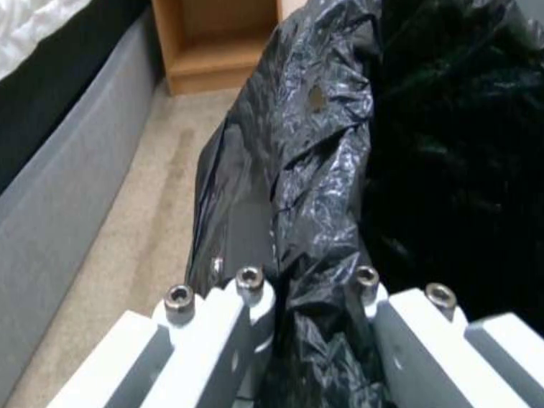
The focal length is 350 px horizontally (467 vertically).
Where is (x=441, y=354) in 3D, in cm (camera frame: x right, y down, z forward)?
(3.3, 2.2, 7.1)

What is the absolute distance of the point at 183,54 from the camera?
1.23 meters

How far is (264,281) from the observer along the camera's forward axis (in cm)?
9.7

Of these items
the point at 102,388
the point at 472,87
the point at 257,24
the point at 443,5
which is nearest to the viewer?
the point at 102,388

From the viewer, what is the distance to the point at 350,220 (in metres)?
0.10

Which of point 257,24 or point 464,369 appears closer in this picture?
point 464,369

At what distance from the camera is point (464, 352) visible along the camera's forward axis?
7.1 centimetres

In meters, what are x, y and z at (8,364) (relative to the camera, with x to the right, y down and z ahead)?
(-0.403, 0.185, 0.508)

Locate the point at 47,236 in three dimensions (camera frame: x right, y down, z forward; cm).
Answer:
(-40.2, 4.4, 59.9)

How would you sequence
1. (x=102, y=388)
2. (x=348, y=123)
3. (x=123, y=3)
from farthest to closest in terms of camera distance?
(x=123, y=3)
(x=348, y=123)
(x=102, y=388)

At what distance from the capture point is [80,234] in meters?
0.69

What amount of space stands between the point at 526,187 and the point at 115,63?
929 mm

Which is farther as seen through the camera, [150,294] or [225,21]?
[225,21]

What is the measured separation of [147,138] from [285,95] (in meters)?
0.95

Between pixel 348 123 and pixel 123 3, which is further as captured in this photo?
pixel 123 3

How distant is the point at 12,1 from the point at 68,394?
2.040 feet

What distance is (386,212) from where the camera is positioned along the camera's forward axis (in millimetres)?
224

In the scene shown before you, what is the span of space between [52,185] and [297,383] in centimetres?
67.2

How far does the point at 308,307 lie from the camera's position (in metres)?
0.09

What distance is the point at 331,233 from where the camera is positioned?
0.332ft

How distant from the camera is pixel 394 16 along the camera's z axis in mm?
144

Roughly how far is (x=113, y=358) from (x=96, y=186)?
0.78 m

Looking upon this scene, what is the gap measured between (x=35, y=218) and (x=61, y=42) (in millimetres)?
304
